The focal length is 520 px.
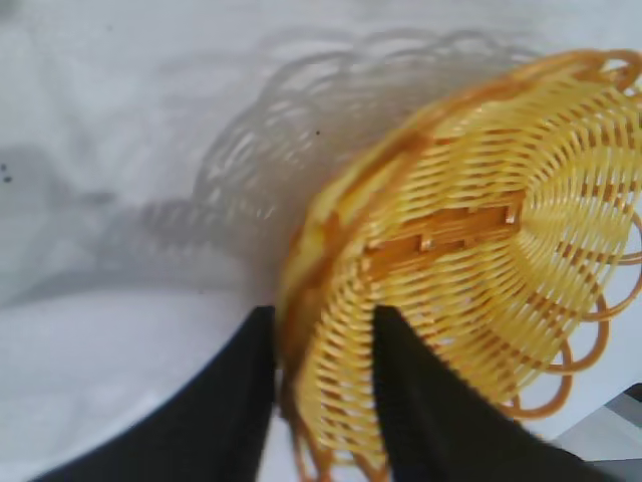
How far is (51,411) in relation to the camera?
0.515 feet

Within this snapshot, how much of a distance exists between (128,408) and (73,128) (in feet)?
0.302

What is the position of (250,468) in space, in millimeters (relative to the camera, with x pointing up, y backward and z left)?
(-40, -86, 13)

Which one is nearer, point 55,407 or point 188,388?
point 188,388

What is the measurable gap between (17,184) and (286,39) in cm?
9.0

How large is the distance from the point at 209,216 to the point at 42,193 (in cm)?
4.9

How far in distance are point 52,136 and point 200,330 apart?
79 millimetres

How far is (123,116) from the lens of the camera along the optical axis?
145mm

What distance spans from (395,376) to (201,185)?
95 mm

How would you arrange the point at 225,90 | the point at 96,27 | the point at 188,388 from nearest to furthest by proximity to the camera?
the point at 188,388 < the point at 96,27 < the point at 225,90

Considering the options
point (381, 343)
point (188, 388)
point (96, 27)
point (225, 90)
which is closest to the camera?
point (188, 388)

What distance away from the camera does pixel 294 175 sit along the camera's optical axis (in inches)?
7.34

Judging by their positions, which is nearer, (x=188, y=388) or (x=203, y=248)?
(x=188, y=388)

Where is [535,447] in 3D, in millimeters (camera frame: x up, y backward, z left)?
(-29, -69, -28)

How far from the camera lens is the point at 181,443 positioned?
69 mm

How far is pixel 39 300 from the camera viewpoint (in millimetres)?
146

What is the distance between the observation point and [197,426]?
73 mm

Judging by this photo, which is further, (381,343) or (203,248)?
(203,248)

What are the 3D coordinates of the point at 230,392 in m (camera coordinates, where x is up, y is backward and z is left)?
(-0.026, -0.084, 0.016)

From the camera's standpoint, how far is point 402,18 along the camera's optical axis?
0.634ft

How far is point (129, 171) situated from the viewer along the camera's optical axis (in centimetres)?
15.0

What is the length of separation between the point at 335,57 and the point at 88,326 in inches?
4.65

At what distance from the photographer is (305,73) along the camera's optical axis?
0.578 feet
